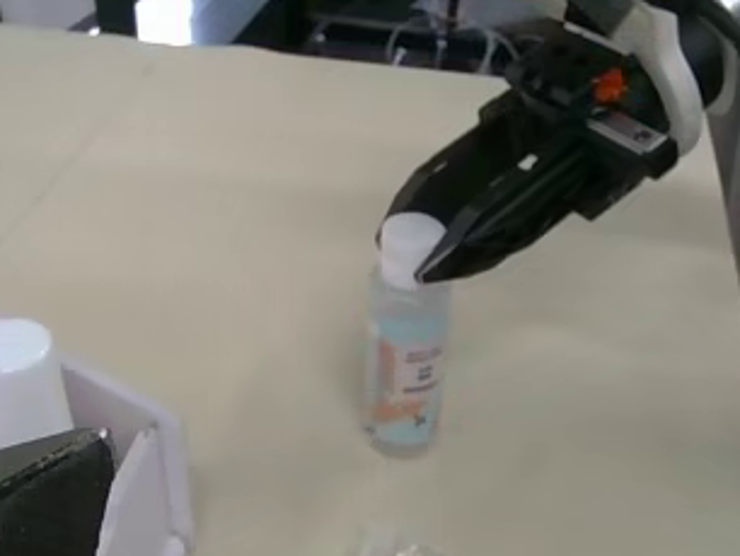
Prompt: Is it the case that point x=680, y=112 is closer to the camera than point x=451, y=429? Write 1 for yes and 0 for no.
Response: 1

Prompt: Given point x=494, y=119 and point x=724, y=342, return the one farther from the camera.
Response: That would be point x=724, y=342.

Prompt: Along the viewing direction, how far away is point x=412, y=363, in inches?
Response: Somewhere near 14.5 inches.

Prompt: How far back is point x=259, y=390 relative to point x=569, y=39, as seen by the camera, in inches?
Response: Just about 2.8 inches.

